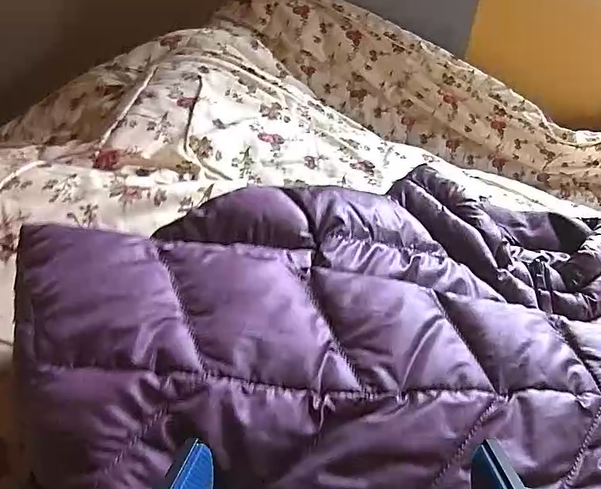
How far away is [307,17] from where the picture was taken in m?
0.750

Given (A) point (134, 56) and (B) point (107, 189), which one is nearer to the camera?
(B) point (107, 189)

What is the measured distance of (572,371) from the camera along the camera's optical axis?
0.513 ft

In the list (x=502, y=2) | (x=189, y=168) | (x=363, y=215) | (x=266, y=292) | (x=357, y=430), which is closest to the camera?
(x=357, y=430)

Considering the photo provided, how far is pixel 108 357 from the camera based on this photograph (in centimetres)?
12.9

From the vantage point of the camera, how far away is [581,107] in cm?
77.1

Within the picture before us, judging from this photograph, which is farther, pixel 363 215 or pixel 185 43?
pixel 185 43

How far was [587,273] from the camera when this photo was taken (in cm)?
27.0

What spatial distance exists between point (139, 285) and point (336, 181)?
0.341 meters

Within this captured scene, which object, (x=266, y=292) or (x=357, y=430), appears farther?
(x=266, y=292)

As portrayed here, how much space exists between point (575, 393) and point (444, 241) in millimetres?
127

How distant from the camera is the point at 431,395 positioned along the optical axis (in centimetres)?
13.6

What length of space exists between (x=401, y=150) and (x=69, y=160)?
354 millimetres

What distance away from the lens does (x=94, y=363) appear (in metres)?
0.128

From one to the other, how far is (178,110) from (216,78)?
0.307 feet

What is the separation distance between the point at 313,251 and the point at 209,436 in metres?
0.110

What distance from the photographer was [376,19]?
0.739 metres

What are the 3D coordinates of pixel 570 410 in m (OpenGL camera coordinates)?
(0.093, -0.055, -0.144)

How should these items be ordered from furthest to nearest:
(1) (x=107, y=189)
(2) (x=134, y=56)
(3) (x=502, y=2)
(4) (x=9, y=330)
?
(3) (x=502, y=2) → (2) (x=134, y=56) → (1) (x=107, y=189) → (4) (x=9, y=330)

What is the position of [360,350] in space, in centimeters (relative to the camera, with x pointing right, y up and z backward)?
(1.8, -3.2, -14.6)

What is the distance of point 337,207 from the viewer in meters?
0.238

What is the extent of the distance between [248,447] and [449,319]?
0.085 metres

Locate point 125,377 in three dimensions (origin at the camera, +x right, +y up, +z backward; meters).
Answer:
(-0.049, -0.035, -0.126)
